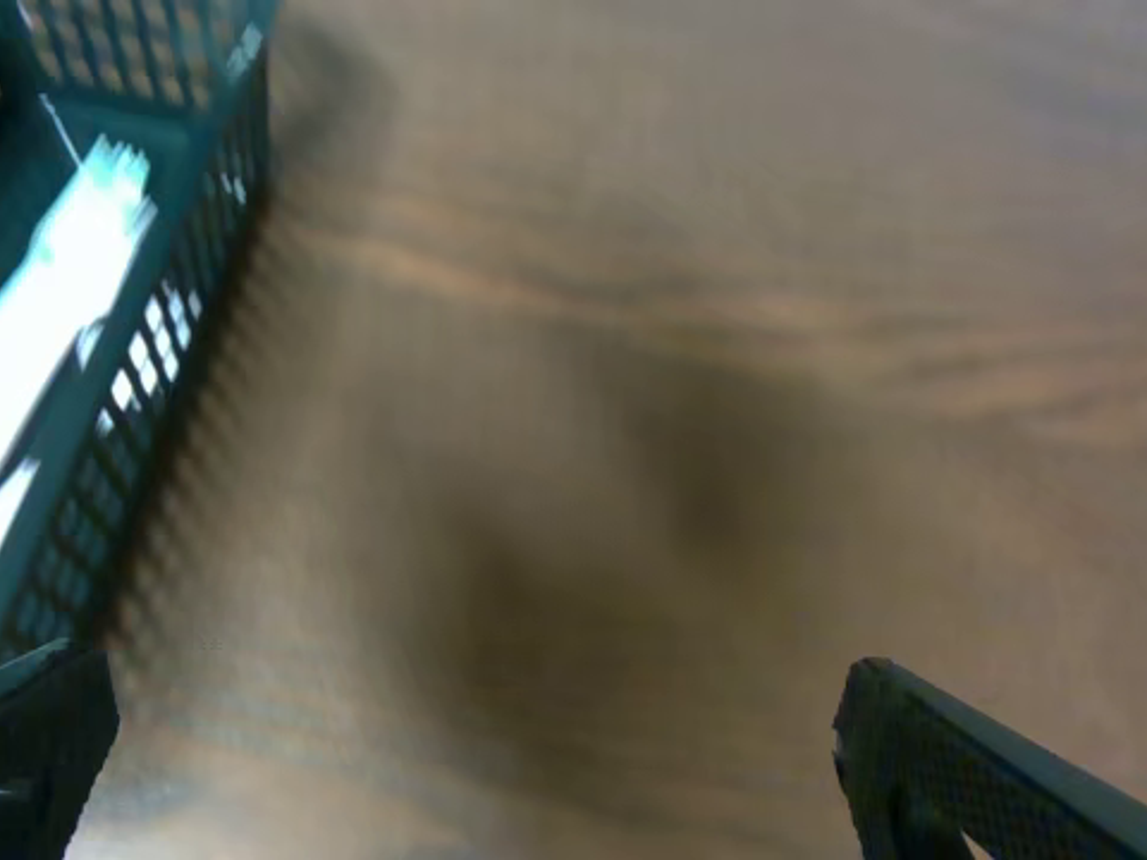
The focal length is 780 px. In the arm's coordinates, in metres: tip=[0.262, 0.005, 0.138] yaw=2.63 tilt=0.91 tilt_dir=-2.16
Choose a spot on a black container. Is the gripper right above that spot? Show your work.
Black container: at (1, 80)
Spot straight below the gripper: (423, 776)
Offset right in the image ≈ -0.168 m
Offset up in the image ≈ 0.236 m
Image right, in the arm's axes = (cos(yaw), sin(yaw)) = (cos(2.63), sin(2.63)) = (-0.872, 0.490)
Image up, in the arm's axes = (-sin(yaw), cos(yaw)) = (-0.490, -0.872)
Move = offset right × image right + offset up × image up = -0.168 × (-0.872, 0.490) + 0.236 × (-0.490, -0.872) = (0.031, -0.288) m
New position = tip + move = (0.262, 0.005) + (0.031, -0.288) = (0.293, -0.283) m
Length of the move = √(0.031² + (-0.288)²) = 0.290 m
Lined up (within 0.02 m)? 0.290 ≥ 0.02, so no
